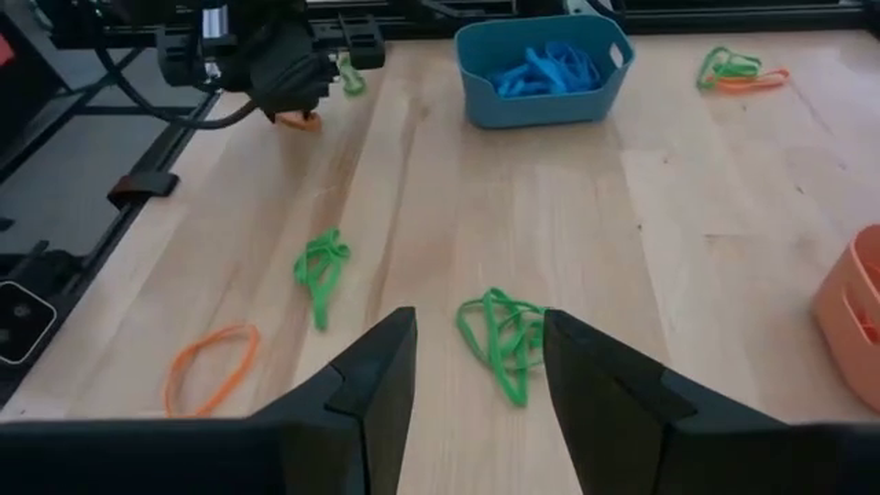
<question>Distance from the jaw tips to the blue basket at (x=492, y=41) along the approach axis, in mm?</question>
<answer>approx. 387 mm</answer>
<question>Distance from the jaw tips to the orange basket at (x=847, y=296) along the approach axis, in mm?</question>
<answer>approx. 124 mm</answer>
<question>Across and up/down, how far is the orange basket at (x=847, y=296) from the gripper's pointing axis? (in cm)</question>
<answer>21.4 cm to the right; 5.5 cm down</answer>
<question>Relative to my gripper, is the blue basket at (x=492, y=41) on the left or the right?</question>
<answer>right</answer>
